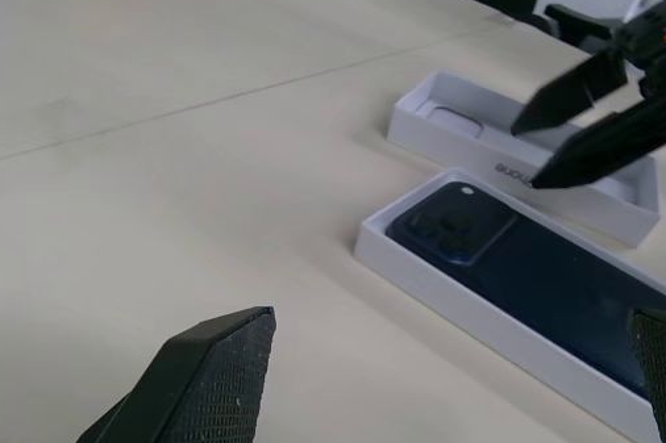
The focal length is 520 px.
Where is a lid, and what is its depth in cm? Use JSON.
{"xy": [448, 97], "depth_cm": 38.7}
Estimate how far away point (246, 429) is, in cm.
8.7
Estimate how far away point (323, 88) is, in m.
0.360
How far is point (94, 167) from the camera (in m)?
0.234
